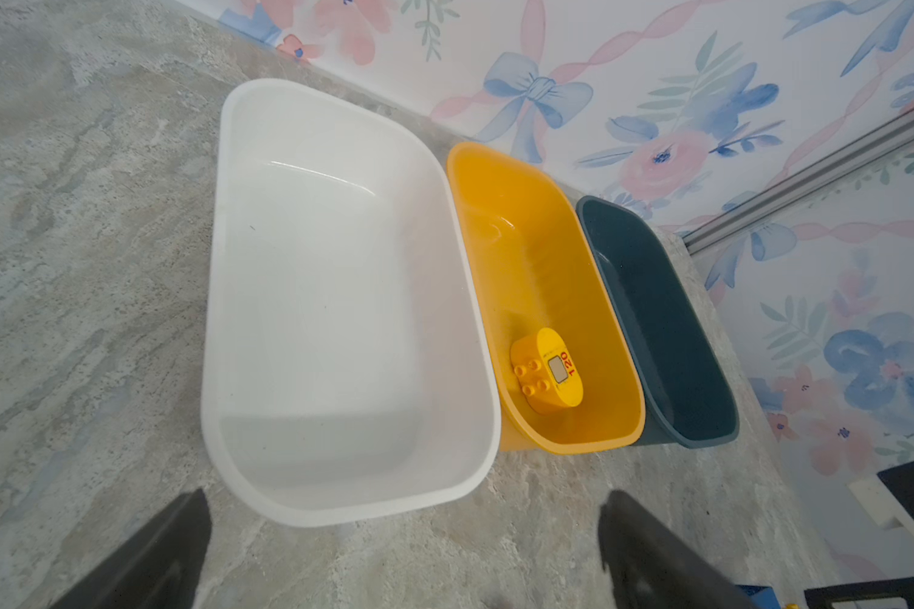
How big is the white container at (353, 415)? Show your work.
Actual size ≈ 24.4 cm
Edge pixels: (343, 521), (371, 112)
Size in pixels = √((371 − 343)² + (521 − 112)²) = 410 px
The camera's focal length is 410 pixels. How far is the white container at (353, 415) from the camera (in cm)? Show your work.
Distance = focal length × actual size / size in pixels = 410 × 24.4 / 410 = 24.4 cm
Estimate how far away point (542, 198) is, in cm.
41.6
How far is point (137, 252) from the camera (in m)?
0.238
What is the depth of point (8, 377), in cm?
18.5
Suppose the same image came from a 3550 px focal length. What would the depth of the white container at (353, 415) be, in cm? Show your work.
Distance = focal length × actual size / size in pixels = 3550 × 24.4 / 410 = 211.3 cm
